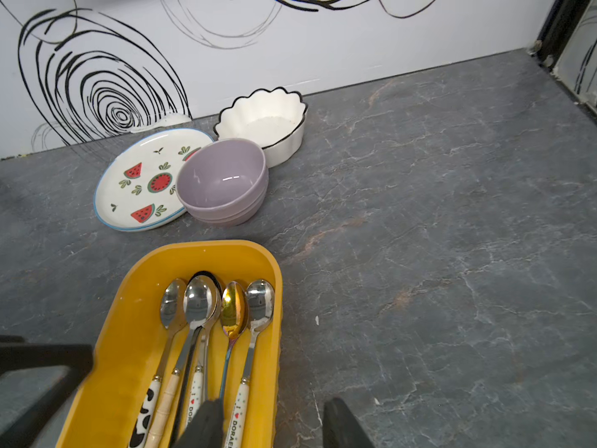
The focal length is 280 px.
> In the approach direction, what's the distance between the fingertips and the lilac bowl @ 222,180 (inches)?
12.7 inches
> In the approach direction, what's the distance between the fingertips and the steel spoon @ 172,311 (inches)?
7.1 inches
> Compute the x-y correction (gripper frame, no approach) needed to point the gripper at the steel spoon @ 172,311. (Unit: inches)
4.3 inches to the left, 4.0 inches down
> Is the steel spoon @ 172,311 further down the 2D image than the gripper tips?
no
